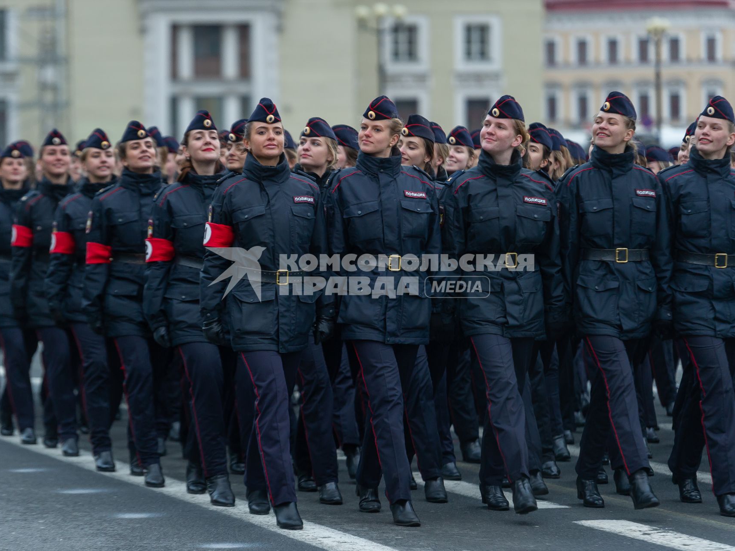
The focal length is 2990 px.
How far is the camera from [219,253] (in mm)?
16391

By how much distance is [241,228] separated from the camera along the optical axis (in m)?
16.3

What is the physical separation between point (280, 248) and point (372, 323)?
2.14 feet

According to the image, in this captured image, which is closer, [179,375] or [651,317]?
[651,317]

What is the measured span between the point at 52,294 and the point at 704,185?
218 inches

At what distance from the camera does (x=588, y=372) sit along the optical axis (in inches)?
845

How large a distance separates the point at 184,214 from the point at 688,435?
11.1 ft

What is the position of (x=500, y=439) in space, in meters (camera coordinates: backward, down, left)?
(-16.39, 0.90, -0.73)

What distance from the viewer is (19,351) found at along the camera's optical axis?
23767 mm

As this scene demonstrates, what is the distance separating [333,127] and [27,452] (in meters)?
3.32

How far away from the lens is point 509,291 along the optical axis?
16625 mm

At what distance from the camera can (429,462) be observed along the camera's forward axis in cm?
1745

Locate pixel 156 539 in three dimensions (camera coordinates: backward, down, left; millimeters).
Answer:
(-15532, 1373, 1097)

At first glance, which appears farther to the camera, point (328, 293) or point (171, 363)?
point (171, 363)

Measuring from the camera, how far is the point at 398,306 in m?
16.5

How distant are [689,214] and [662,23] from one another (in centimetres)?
5911

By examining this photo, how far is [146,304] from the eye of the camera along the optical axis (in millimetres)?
18125

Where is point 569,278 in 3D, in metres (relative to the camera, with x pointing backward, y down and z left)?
(-17.03, 0.02, -1.15)

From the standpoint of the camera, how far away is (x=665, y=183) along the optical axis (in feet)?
56.2

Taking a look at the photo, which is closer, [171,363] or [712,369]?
[712,369]

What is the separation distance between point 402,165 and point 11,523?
299 centimetres
